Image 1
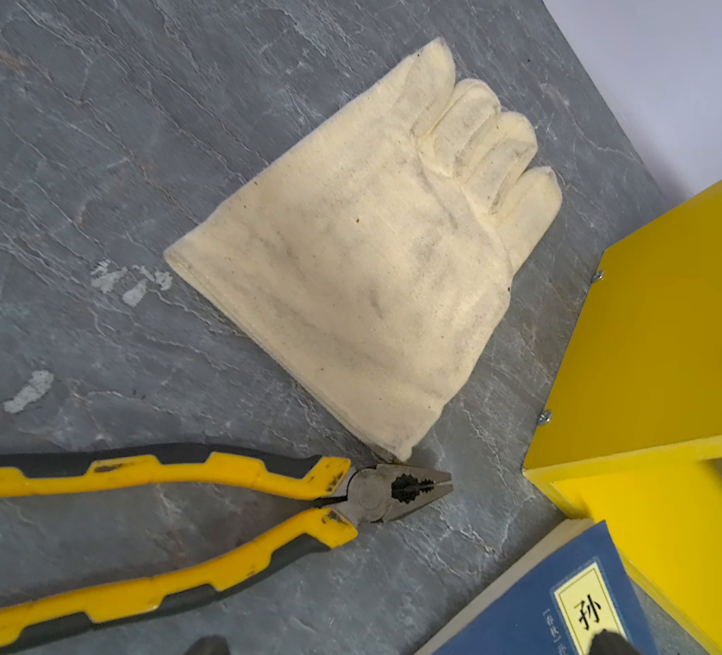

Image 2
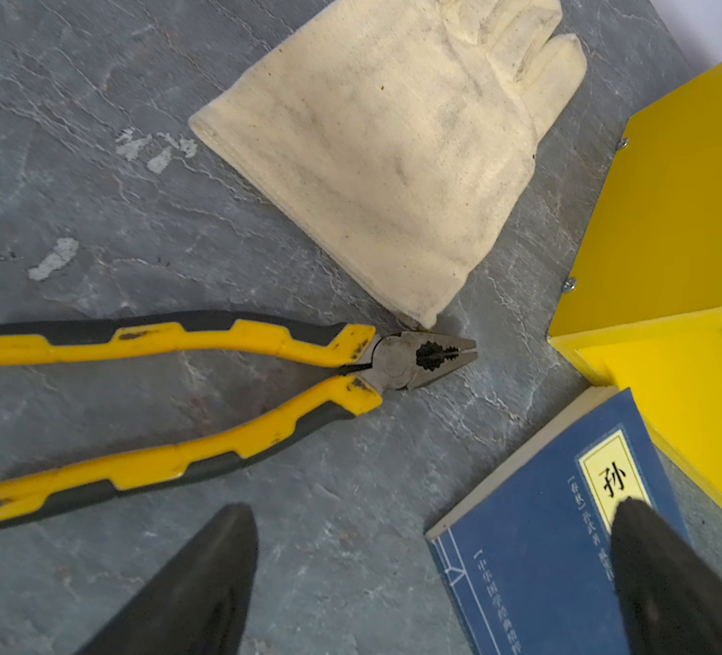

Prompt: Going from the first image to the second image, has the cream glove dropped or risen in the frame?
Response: Risen

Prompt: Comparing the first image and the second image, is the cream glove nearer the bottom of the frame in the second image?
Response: No

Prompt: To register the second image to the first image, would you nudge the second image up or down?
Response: Down

